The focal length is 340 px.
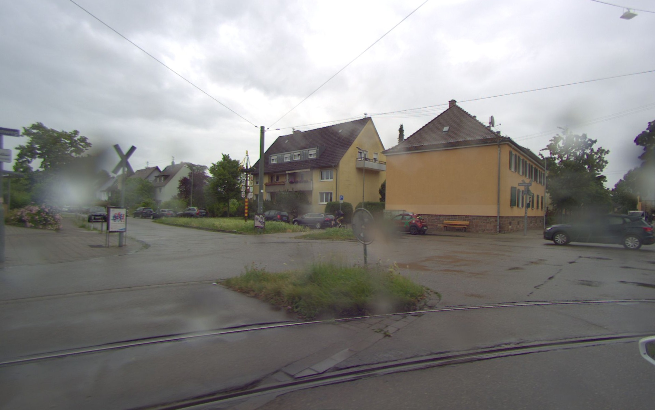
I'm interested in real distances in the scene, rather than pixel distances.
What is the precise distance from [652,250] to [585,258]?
481 centimetres

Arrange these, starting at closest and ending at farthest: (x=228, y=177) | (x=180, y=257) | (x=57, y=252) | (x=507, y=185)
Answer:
1. (x=180, y=257)
2. (x=57, y=252)
3. (x=507, y=185)
4. (x=228, y=177)

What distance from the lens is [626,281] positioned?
279 inches

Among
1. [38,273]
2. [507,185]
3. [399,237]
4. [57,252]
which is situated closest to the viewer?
[38,273]

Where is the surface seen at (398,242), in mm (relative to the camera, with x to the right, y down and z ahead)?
(3005, 1475, 14676)

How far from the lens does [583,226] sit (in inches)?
617

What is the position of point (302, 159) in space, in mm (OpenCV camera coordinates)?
(-3698, -6075, 44664)

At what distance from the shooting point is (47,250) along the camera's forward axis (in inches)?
435

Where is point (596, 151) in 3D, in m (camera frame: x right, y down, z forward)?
(34.10, -6.85, 43.04)

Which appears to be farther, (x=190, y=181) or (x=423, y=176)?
(x=190, y=181)

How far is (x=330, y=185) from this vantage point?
41.2 m

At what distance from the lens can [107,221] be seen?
13.3 metres

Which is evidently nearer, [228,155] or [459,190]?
[459,190]

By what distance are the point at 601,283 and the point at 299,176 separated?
3912 centimetres

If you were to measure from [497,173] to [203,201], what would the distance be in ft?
136

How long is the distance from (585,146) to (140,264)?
50.1 meters

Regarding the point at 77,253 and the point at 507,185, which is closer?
the point at 77,253

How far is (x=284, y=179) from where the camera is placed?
46.8 m

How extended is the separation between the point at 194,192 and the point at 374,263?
4867cm

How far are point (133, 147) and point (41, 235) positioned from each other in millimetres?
5403

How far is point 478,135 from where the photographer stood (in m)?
26.4

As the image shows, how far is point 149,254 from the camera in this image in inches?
417

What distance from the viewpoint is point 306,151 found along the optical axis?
44846mm
